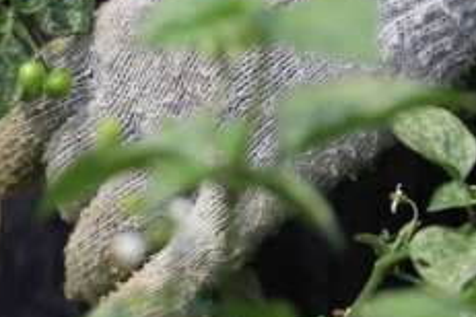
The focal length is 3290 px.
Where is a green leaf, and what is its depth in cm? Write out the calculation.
Location: (349, 108)
Edges: (277, 124), (458, 93)
Span in pixels = √((458 − 277)² + (124 − 93)²) = 184 px
Actual span ≈ 4.9 cm
Distance from the camera = focal length × actual span / span in pixels = 3290 × 4.9 / 184 = 87.6 cm
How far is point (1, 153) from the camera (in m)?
1.25
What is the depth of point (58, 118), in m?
1.24
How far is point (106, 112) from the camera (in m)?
1.23
